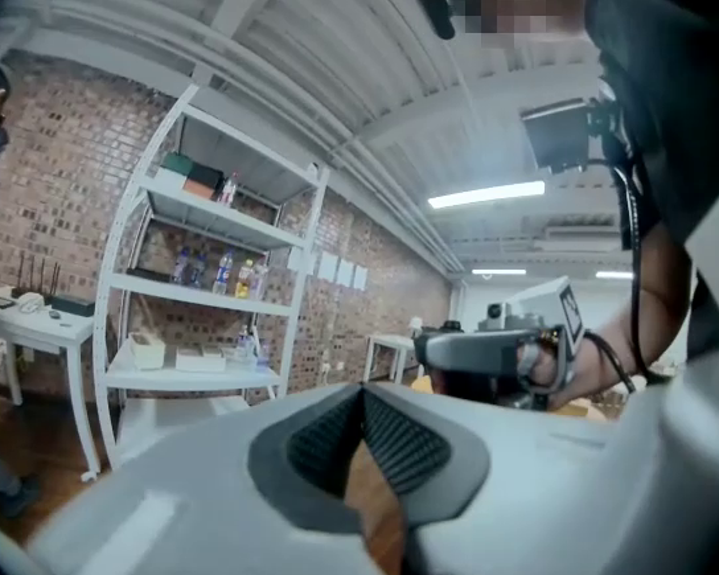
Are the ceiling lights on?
Yes, the ceiling lights are on.
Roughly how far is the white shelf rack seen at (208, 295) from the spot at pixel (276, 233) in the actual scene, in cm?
About 47 cm.
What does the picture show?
A wide-angle view over a gripper shows a room with a white shelf rack of bottles and boxes against a brick-patterned wall, and a person's arm holding a device on the right.
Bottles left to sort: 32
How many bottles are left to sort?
There are 32 bottles left to sort.
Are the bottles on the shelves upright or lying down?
The bottles on the shelves are standing upright.
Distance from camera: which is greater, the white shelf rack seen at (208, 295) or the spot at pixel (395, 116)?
That's the spot at pixel (395, 116).
